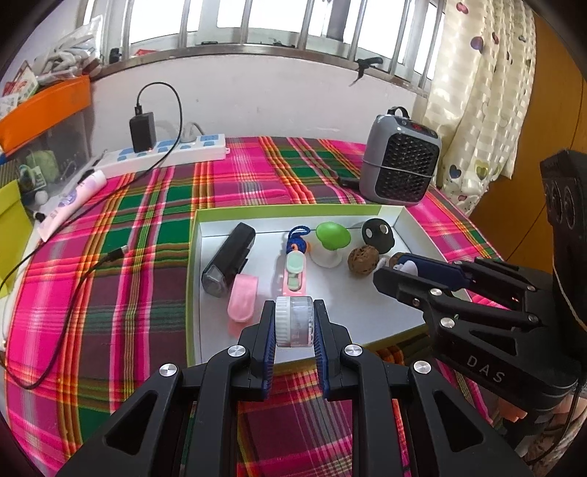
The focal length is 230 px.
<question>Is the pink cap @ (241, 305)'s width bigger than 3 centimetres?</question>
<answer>no</answer>
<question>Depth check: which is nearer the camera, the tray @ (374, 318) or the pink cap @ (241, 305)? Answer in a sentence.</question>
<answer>The closer one is the pink cap.</answer>
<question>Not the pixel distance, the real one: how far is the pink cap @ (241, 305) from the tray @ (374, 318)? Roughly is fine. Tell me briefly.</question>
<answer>Roughly 11 centimetres.</answer>
